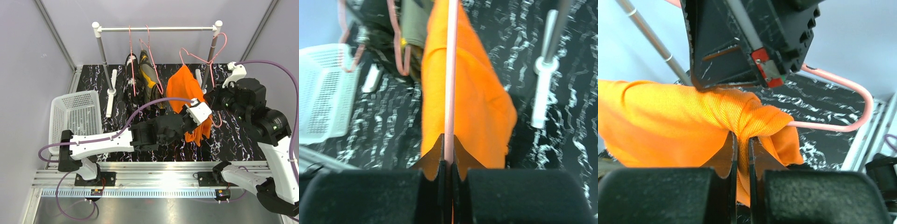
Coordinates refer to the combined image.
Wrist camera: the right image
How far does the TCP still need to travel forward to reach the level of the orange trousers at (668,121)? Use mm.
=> About 22 millimeters along the axis.
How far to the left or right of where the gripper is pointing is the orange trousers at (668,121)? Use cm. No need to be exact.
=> About 7 centimeters left, I think.
